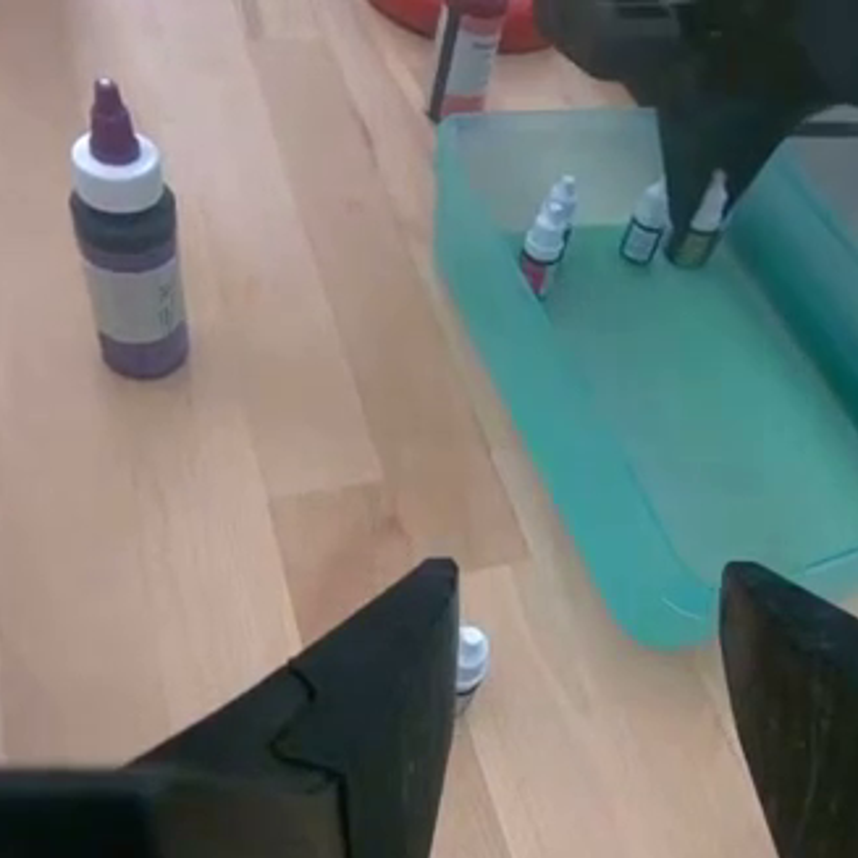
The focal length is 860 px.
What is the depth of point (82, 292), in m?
0.366
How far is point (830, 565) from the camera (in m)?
0.295
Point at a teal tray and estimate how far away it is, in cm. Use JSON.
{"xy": [754, 418], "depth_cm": 41.5}
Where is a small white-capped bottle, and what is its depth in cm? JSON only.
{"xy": [544, 240], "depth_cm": 40.2}
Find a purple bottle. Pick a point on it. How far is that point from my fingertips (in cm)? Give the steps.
Where the fingertips would meet: at (590, 616), depth ≈ 10.9 cm
Purple bottle: at (124, 198), depth ≈ 28.2 cm
Forward = object depth - fingertip depth = 28.2 - 10.9 = 17.3 cm
Right of the fingertips ≈ -13.7 cm
Down from the fingertips ≈ -10.8 cm
Straight-line distance = √(forward² + right² + down²) = √(17.3² + (-13.7)² + (-10.8)²) = 24.6 cm
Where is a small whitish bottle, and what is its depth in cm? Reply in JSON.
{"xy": [649, 224], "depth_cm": 44.3}
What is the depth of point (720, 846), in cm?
29.2
